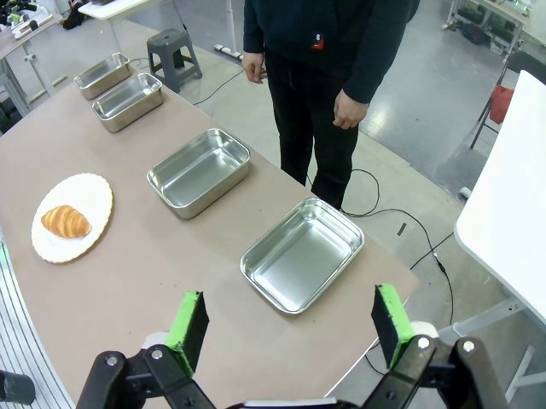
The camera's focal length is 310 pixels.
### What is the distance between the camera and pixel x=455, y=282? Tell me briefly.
I'd say 1.35 metres.

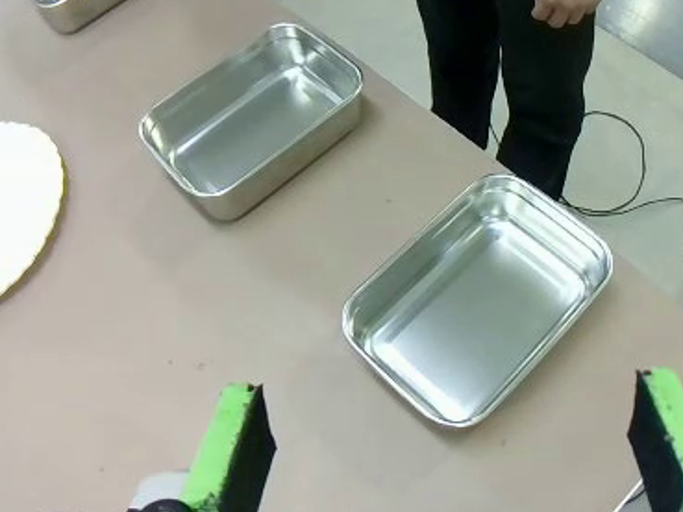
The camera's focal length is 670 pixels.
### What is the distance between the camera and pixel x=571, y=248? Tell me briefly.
I'd say 0.49 metres.

